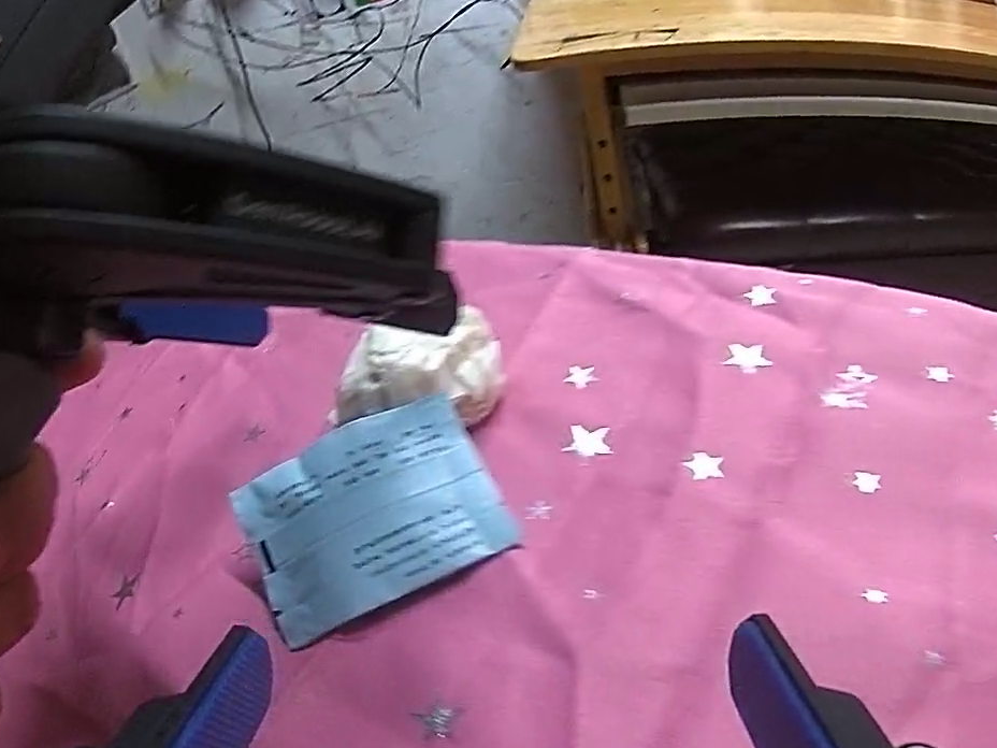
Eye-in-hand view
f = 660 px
Check whether the light blue printed packet measures more than 0.03 m from side to side.
Options: No | Yes
Yes
how long the light blue printed packet in real life
Options: 0.044 m | 0.070 m
0.070 m
